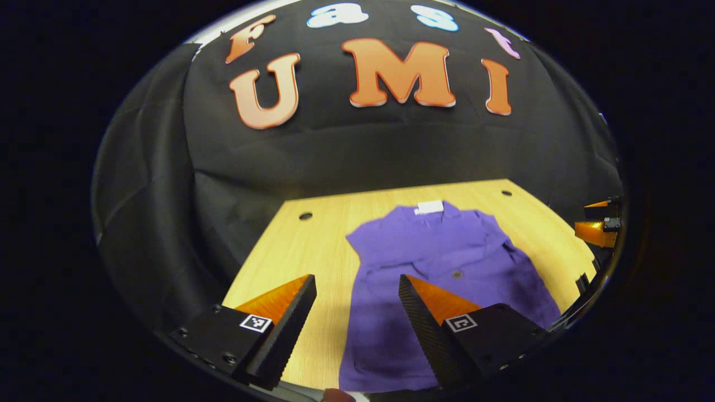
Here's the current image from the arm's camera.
dist the spot at pixel (309,130) to the spot at pixel (335,158) (cm): 16.2
nearer to lens (the spot at pixel (342,305) / the spot at pixel (335,158)): spot at pixel (342,305)
nearer item, the spot at pixel (298,146) vs the spot at pixel (223,215): spot at pixel (298,146)
the spot at pixel (309,130) camera depth (cm): 57.7
